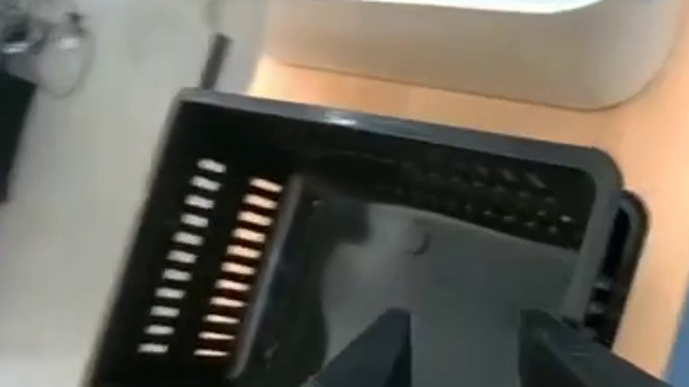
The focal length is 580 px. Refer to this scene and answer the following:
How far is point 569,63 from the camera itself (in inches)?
6.12

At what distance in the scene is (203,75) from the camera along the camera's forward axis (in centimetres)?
163.0

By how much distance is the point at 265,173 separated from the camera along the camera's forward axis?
0.23 metres

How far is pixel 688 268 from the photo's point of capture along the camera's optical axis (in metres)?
0.17

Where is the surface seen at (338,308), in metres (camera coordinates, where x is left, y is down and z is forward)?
(0.002, 0.045, 0.224)

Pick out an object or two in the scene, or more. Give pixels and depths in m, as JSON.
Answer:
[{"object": "stacked black baskets", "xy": [370, 272], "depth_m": 0.217}]

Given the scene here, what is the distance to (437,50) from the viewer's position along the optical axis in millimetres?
177

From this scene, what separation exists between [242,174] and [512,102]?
0.10 metres

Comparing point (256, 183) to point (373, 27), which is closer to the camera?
point (373, 27)

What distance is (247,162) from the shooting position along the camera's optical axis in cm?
22.5

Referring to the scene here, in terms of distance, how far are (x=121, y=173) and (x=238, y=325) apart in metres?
1.58

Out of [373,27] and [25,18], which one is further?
[25,18]

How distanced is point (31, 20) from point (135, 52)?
567mm

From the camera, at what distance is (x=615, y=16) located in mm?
128

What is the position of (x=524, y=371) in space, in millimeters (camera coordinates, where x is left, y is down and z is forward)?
(-32, 31, 96)

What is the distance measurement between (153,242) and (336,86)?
0.10 metres

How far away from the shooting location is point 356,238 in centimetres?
22.4

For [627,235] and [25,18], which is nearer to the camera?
[627,235]
